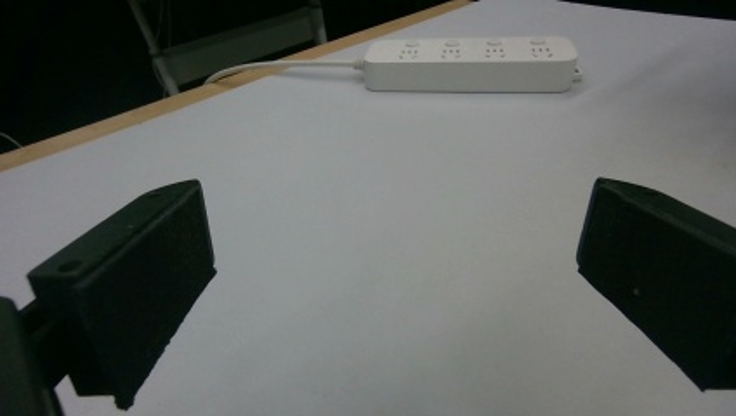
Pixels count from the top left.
Lengthwise, the power strip at x=476, y=65 comes in at around 195mm.
